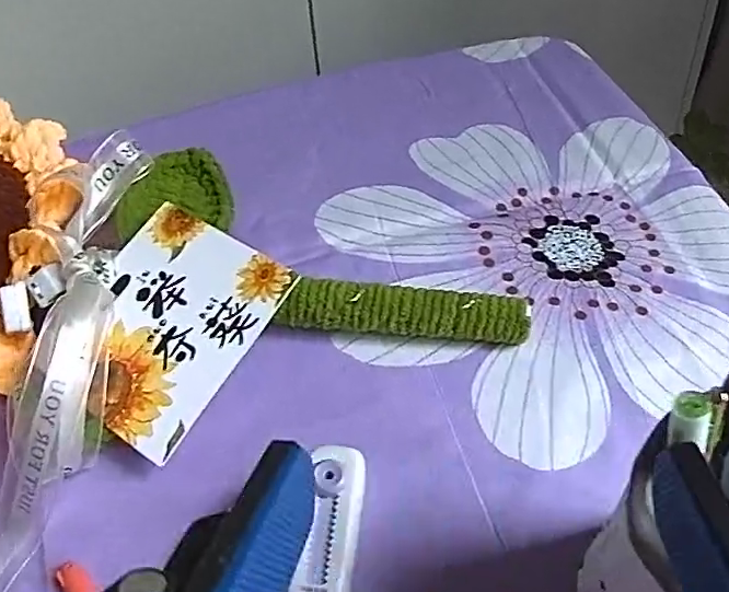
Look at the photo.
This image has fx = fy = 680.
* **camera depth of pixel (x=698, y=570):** 0.085m.
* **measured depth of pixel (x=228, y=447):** 0.295m.
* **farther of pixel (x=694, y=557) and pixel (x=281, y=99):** Pixel (x=281, y=99).
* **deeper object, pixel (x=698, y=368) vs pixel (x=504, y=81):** Pixel (x=504, y=81).
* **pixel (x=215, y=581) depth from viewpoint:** 0.084m.
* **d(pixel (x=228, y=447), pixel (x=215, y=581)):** 0.217m.
